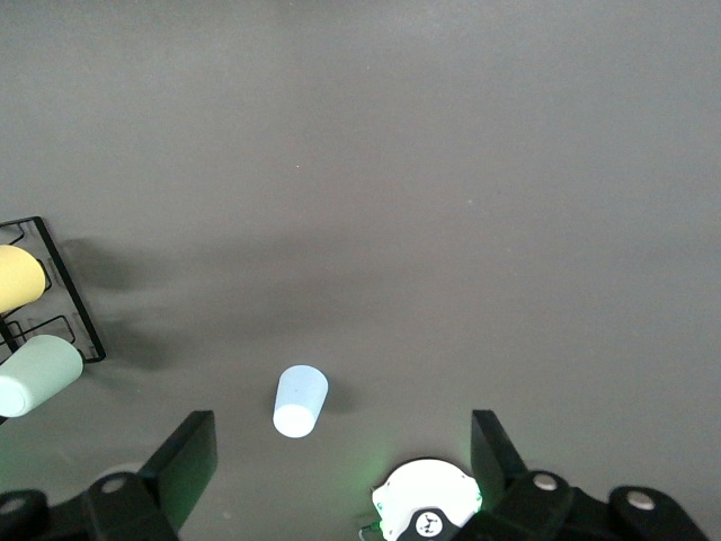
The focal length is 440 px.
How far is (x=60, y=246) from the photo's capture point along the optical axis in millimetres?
597

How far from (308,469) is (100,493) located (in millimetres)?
701

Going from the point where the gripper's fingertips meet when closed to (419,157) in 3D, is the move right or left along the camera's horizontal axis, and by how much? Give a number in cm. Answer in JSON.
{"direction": "right", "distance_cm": 8.0}

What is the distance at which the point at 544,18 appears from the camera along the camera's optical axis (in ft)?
1.57

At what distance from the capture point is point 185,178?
557 millimetres

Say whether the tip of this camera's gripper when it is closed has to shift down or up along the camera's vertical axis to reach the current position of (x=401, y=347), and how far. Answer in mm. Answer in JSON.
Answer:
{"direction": "down", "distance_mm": 52}

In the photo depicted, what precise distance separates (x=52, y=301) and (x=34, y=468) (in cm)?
35.0

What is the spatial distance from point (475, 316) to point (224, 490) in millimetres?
541

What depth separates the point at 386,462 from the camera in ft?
2.40

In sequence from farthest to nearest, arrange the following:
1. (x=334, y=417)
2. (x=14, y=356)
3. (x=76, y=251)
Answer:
(x=334, y=417) → (x=76, y=251) → (x=14, y=356)

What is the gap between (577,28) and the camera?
0.48 meters

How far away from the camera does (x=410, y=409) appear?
2.258 feet

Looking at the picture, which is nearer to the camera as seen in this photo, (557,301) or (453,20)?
(453,20)

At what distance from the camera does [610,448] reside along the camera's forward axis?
70.8cm

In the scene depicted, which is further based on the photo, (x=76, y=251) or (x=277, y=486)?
(x=277, y=486)

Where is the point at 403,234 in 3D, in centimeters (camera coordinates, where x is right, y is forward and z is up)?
(5.3, 57.8, 4.9)

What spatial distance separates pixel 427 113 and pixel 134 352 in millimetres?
546

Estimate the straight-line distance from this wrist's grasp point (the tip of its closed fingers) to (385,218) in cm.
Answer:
42.8

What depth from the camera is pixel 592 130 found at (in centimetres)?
52.2

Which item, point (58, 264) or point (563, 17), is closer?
point (563, 17)

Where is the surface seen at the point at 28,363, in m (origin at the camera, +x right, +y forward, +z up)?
(-0.398, 0.513, -0.108)

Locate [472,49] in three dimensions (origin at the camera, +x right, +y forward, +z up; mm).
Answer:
(124, 492, 254)

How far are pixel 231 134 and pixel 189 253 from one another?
0.568 ft

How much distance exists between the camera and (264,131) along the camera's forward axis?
532 mm

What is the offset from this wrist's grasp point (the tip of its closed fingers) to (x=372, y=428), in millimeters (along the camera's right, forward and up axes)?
(25, 541, -194)

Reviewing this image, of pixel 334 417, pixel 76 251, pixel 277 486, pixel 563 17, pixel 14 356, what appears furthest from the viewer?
pixel 277 486

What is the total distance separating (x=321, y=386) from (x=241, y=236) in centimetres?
24.8
